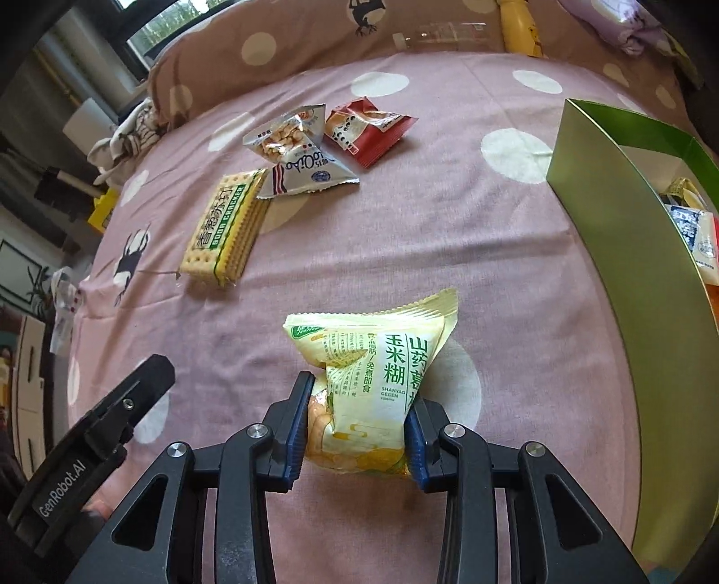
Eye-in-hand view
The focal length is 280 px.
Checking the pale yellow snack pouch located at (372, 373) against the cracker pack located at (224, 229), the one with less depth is the pale yellow snack pouch.
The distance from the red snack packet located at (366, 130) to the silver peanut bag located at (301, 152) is sixty millimetres.
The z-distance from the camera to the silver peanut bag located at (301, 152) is one hundred sixty-three millimetres.
